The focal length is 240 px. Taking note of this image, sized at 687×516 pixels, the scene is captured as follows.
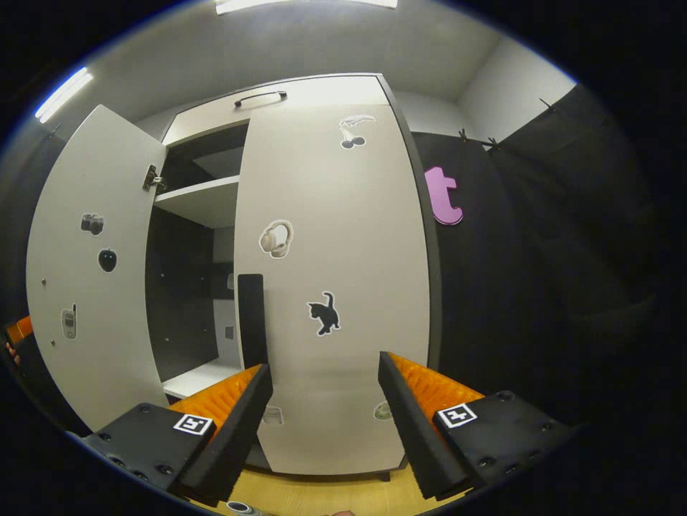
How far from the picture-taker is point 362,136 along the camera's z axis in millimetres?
306

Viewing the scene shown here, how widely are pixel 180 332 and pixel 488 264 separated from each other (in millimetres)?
1077

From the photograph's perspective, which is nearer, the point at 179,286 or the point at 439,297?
the point at 439,297

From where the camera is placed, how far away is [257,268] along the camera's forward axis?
0.902 feet

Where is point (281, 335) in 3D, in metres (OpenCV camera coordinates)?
(-0.076, 0.110, 0.265)

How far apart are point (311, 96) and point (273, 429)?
64.9cm

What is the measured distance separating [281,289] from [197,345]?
1.503 ft

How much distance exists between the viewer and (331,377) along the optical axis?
0.260 metres

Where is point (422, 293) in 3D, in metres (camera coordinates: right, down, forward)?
(0.101, 0.050, 0.275)

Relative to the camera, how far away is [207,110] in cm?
36.4

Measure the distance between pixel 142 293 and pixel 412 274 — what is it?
48.3 cm

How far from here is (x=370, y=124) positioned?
0.311 m

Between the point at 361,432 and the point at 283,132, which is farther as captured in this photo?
the point at 283,132

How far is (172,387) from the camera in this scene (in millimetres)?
319

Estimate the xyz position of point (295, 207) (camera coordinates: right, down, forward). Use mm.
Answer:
(-62, -75, 287)

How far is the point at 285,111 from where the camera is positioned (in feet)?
1.033

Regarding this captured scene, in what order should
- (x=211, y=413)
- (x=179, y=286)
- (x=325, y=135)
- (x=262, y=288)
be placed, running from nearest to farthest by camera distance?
1. (x=211, y=413)
2. (x=262, y=288)
3. (x=325, y=135)
4. (x=179, y=286)

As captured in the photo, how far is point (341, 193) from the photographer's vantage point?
291 millimetres

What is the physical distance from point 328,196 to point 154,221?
1.277 feet

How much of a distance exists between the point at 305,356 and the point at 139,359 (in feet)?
1.174

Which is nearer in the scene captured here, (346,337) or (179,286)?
(346,337)

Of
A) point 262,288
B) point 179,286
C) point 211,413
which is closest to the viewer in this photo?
point 211,413

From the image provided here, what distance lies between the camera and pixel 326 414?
25.3cm
